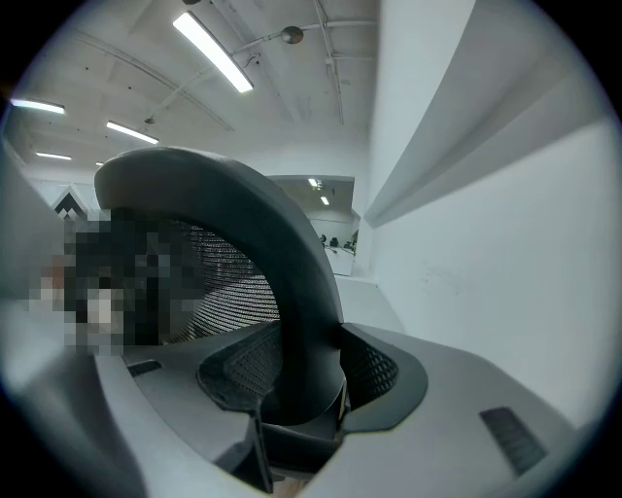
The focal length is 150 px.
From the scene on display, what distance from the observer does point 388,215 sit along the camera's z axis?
121.8cm

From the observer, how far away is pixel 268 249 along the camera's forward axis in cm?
9.4

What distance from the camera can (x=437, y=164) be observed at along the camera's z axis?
40.2 centimetres

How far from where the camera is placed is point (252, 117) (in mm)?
2238

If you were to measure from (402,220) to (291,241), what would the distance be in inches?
39.49

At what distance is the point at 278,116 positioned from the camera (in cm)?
222.0

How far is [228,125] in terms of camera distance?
244.1 centimetres

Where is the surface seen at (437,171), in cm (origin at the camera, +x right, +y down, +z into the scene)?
(49.8, -30.8, 43.2)

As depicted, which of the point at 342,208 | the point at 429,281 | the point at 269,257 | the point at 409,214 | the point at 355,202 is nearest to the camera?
the point at 269,257

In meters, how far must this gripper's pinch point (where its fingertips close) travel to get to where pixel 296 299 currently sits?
0.021

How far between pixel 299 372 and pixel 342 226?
5126mm

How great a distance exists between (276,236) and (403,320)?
2.634 ft

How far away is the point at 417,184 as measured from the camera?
61.7 centimetres

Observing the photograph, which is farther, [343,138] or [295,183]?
[295,183]

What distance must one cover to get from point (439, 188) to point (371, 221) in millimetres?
1500

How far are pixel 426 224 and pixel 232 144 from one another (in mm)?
3863

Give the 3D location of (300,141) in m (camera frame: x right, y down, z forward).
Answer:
(-0.194, -1.961, 2.307)

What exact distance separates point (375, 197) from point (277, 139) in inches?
98.10

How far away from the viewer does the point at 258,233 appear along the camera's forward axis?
92 millimetres

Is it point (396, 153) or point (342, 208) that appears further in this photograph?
point (342, 208)

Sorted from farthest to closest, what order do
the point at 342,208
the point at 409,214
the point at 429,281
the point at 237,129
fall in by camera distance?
the point at 342,208 > the point at 237,129 > the point at 409,214 > the point at 429,281

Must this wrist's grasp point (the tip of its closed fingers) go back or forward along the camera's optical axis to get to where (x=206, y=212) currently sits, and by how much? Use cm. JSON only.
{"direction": "back", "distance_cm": 2.6}

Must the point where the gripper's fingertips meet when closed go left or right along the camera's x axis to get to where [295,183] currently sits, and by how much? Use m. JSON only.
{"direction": "left", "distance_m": 0.577}

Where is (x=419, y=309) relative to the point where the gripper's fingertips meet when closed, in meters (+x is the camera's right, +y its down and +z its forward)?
(0.458, 0.198, 0.401)

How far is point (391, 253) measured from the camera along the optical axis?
1.040m

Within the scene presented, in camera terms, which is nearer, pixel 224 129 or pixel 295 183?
pixel 224 129

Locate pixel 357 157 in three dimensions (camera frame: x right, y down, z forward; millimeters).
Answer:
(732, -1485, 2072)
